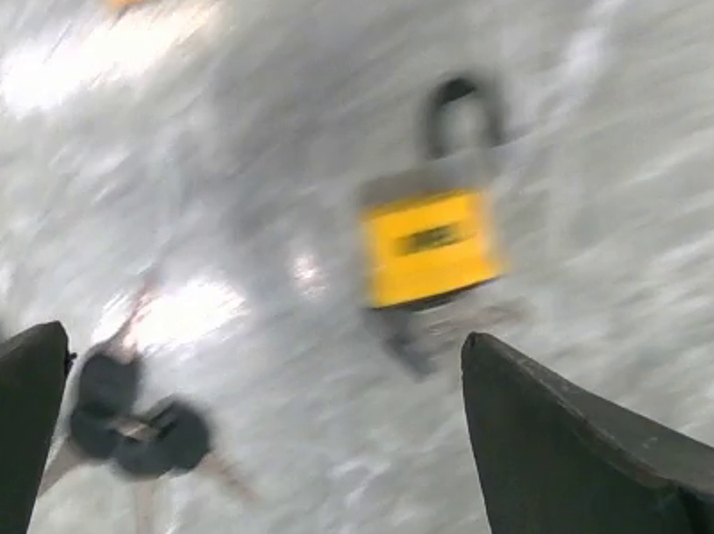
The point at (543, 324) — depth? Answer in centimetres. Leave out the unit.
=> 31.1
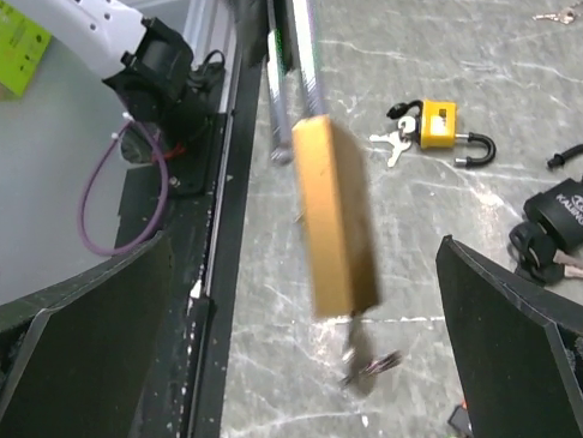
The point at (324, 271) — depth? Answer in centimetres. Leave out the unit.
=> 10.4
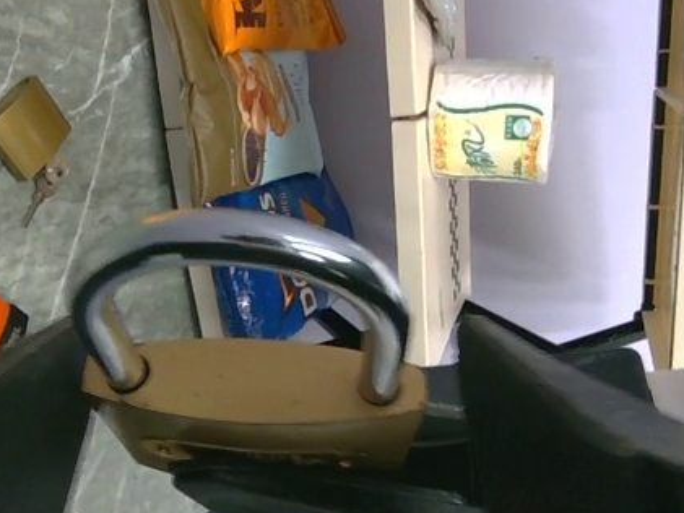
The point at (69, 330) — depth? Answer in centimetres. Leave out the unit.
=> 12.4
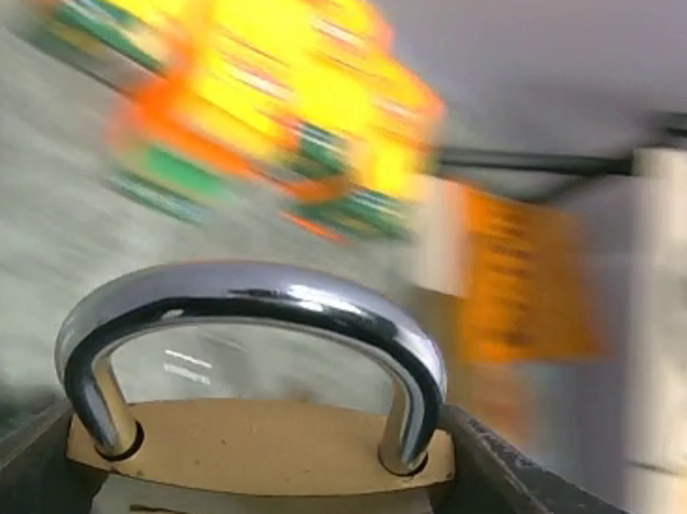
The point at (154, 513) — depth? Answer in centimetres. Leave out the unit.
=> 12.6
